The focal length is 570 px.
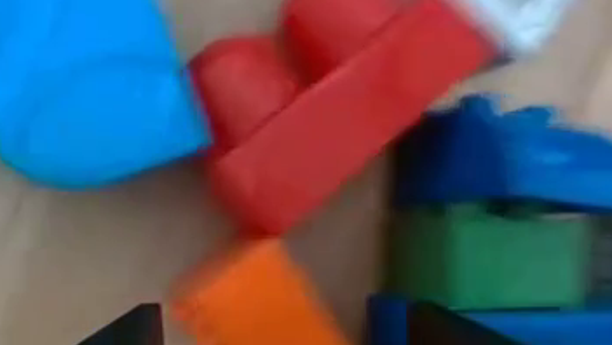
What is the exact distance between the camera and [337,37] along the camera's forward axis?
4.95 inches

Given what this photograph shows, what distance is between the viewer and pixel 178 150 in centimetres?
10.6

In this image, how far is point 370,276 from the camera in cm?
15.2

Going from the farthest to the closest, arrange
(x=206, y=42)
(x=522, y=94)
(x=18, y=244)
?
(x=522, y=94) > (x=206, y=42) > (x=18, y=244)

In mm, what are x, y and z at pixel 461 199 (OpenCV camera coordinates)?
(33, 6, 126)

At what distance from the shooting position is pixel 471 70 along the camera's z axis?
0.128 meters

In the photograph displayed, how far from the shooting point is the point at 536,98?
0.579 ft

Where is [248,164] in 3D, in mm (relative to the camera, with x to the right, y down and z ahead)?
(-12, -1, 112)

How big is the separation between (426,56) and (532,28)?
4.2 cm

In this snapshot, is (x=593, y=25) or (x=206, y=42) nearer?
(x=206, y=42)

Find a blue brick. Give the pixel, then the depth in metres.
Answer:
(25,51), 0.096 metres

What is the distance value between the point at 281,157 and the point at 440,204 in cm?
4.0

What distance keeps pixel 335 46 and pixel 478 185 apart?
42mm

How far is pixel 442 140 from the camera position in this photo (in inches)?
5.42

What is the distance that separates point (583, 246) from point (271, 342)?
0.244 feet

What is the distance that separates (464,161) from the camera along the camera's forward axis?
12.9 centimetres

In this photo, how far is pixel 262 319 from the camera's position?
0.106m

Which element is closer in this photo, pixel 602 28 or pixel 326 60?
pixel 326 60

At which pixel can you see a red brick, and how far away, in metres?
[339, 86], 0.120 metres
